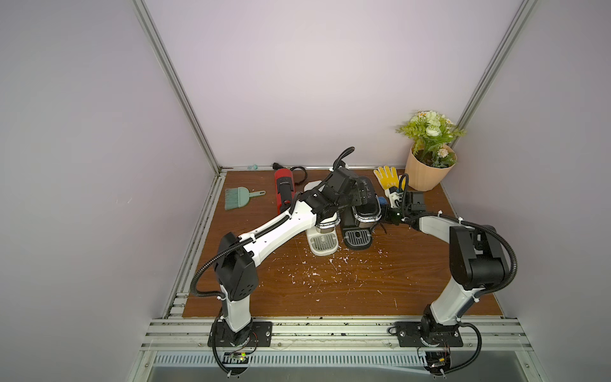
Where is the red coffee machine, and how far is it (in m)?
(285, 182), 0.913 m
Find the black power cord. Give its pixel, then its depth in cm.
(275, 166), 124.6 cm
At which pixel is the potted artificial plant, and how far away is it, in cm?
(432, 154), 105.4 cm
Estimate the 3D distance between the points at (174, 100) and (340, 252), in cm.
90.8
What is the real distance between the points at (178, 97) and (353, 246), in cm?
92.1
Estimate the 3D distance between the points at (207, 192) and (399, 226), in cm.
94.6
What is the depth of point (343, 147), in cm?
59.7
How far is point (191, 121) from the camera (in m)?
1.012
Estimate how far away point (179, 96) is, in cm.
92.4
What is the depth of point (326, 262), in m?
0.905
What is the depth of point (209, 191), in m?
1.216
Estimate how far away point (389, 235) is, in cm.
97.9
